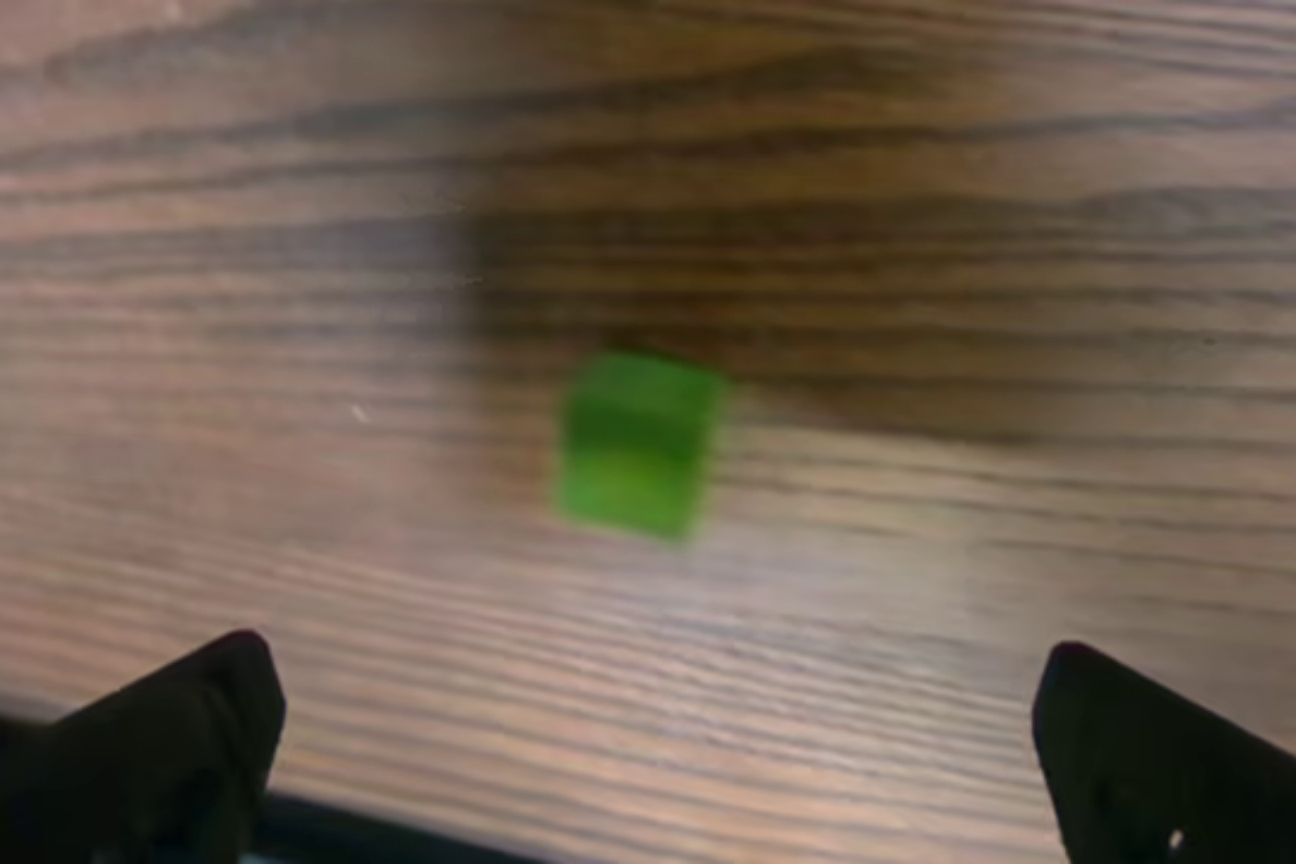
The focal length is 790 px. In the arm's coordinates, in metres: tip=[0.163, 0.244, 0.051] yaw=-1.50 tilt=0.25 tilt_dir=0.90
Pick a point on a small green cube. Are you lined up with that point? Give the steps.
Small green cube: at (639, 445)
Where the gripper would land: (722, 481)
Error right in the picture ≈ -0.012 m
Error up in the picture ≈ 0.015 m
Picture right, in the arm's axes = (cos(yaw), sin(yaw)) = (cos(-1.50), sin(-1.50)) = (0.071, -0.997)
Picture up, in the arm's axes = (-sin(yaw), cos(yaw)) = (0.997, 0.071)
Move = error right × picture right + error up × picture up = -0.012 × (0.071, -0.997) + 0.015 × (0.997, 0.071) = (0.014, 0.013) m
Target = tip + move = (0.163, 0.244) + (0.014, 0.013) = (0.177, 0.257) m
Distance to move = √(0.014² + 0.013²) = 0.019 m
Lined up (within 0.02 m)? 0.019 < 0.02, so yes
